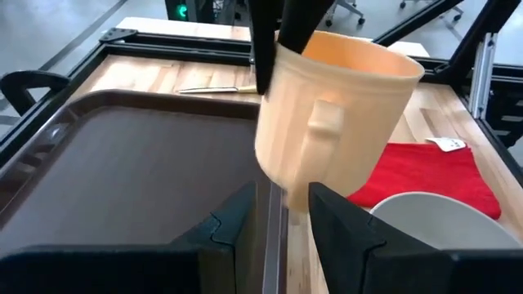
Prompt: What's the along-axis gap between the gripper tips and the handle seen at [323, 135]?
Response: 3.4 centimetres

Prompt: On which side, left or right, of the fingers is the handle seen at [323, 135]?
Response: right

